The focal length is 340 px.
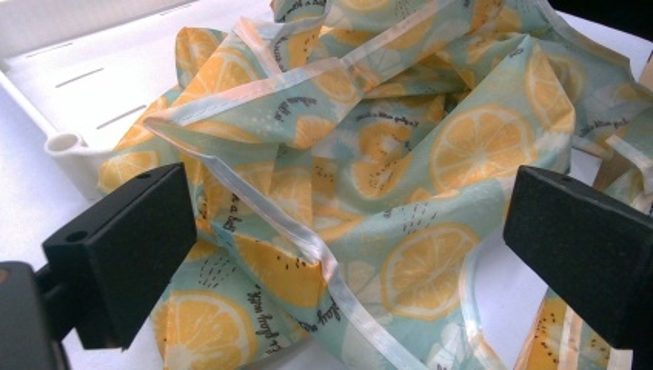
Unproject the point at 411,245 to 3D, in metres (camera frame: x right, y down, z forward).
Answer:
(0.037, 0.026, 0.144)

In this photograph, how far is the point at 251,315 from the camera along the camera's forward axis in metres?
0.132

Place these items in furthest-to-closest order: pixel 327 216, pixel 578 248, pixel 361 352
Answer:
1. pixel 327 216
2. pixel 361 352
3. pixel 578 248

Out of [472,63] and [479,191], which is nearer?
[479,191]

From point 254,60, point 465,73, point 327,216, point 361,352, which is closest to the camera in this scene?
point 361,352

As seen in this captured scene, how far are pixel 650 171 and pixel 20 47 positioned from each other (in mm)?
454

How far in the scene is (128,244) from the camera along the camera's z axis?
0.063 metres

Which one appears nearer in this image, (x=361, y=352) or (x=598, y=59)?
(x=361, y=352)

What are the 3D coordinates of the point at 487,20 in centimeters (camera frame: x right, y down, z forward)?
(9.9, -10.1, 20.5)

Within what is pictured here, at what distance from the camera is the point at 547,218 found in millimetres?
80

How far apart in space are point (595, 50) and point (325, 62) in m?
0.187

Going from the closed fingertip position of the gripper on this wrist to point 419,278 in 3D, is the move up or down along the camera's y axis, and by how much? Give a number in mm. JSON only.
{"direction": "down", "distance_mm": 39}

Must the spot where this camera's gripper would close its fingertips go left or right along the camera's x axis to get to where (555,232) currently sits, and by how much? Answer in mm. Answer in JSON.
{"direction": "right", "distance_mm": 44}

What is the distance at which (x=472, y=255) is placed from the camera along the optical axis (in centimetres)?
16.5

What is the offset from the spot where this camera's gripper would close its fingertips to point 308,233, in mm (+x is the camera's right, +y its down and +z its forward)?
(-16, 15, 4)

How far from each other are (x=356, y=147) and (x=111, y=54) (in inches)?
8.94

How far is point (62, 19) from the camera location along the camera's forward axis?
279mm

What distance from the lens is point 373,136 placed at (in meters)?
0.206

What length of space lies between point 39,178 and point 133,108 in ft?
0.234

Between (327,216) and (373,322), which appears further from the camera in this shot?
(327,216)

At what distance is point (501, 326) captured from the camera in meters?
0.157

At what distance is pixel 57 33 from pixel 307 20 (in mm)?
249

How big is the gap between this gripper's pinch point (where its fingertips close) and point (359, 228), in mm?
36

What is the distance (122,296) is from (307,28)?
0.493ft

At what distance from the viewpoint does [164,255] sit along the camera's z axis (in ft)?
0.246

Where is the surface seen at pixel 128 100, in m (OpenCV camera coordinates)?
(-0.143, -0.061, 0.240)

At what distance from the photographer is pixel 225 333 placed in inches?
5.01
